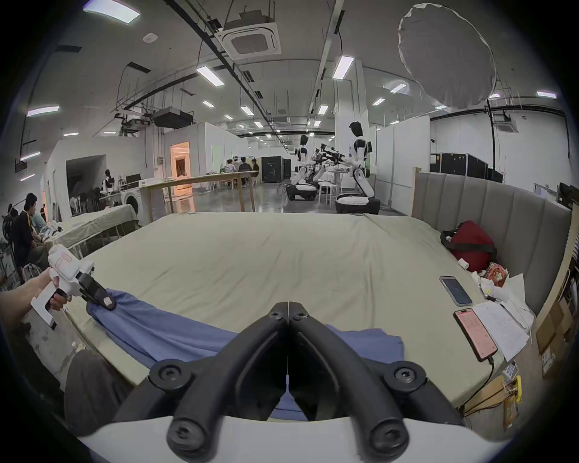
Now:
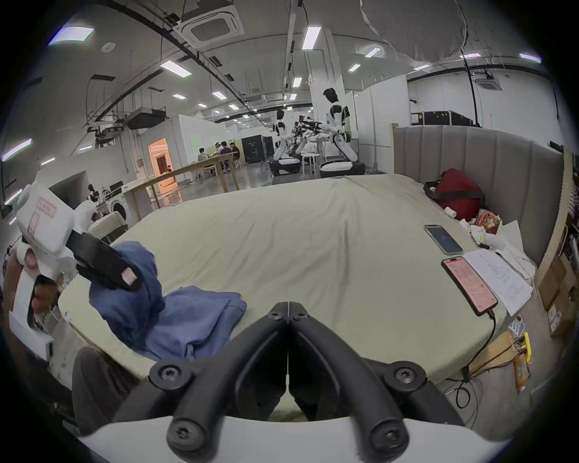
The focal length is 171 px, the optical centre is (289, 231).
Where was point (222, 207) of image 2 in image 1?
[243, 228]
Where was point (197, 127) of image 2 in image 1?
[220, 137]
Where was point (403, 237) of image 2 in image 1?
[421, 287]
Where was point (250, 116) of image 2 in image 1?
[272, 136]
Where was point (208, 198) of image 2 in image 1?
[227, 214]
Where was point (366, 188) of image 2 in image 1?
[386, 230]
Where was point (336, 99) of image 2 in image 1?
[360, 134]
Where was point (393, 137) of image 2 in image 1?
[414, 182]
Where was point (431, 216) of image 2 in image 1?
[446, 266]
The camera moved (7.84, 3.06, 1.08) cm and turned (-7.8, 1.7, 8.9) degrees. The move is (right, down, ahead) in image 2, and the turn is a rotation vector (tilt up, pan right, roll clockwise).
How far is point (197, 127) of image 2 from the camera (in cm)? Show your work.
Same point in image 1: (220, 137)
Lens distortion: too large to triangulate
Depth by eye ≈ 619.4 cm
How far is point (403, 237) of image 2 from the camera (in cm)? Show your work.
Same point in image 1: (421, 287)
Lens distortion: too large to triangulate
Depth by eye ≈ 39.8 cm
